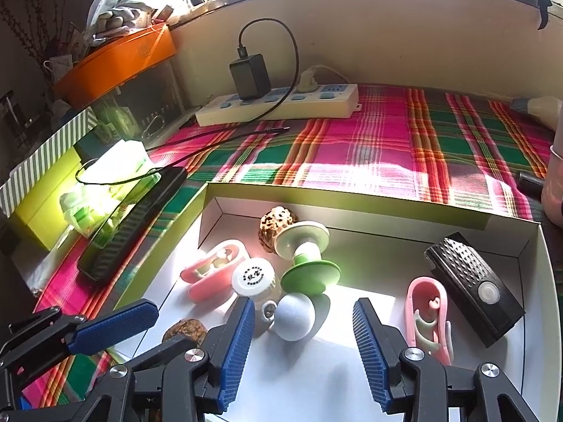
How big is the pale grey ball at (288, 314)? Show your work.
True size: about 2.1 cm
Edges: (275, 310), (314, 324)
Apparent size = sqrt((314 - 275)^2 + (324 - 310)^2) = 41 px
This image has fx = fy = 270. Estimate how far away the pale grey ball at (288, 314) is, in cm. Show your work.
Depth = focal length * true size / apparent size = 270 * 2.1 / 41 = 13.8 cm
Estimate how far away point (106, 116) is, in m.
0.357
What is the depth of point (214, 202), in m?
0.209
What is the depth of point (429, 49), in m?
0.304
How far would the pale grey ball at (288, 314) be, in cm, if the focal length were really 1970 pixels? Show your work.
Depth = focal length * true size / apparent size = 1970 * 2.1 / 41 = 100.9 cm
